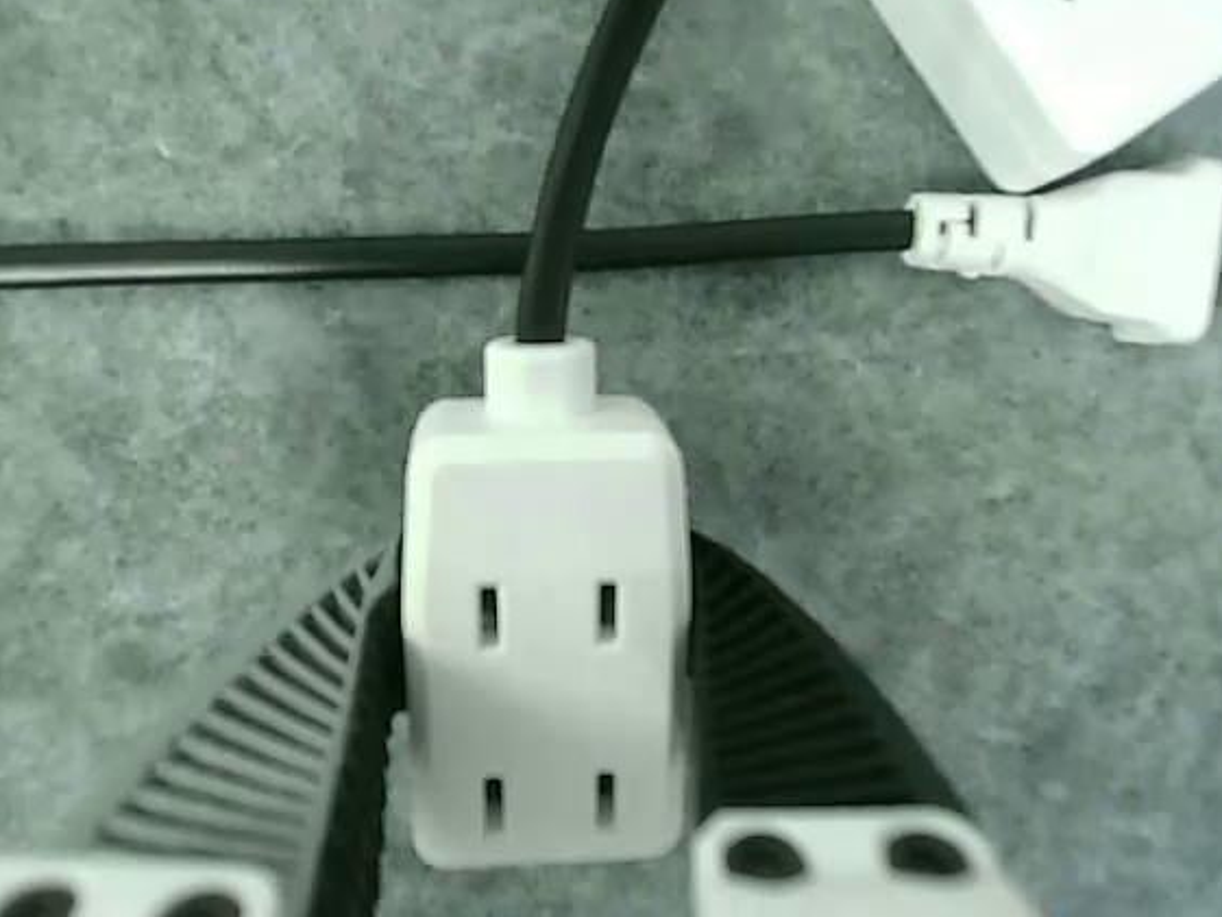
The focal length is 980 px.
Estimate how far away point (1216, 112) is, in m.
0.136
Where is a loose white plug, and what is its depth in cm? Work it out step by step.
Position in the image: (1088, 255)
Endpoints: (905, 250), (1220, 250)
Apparent span = 1220 − 905 = 315 px
Physical span ≈ 3.9 cm
Distance from the camera = focal length × physical span / apparent span = 980 × 3.9 / 315 = 12.1 cm
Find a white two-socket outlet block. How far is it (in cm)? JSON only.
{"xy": [545, 678], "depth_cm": 10.3}
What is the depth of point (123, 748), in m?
0.128
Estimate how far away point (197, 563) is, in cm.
12.7
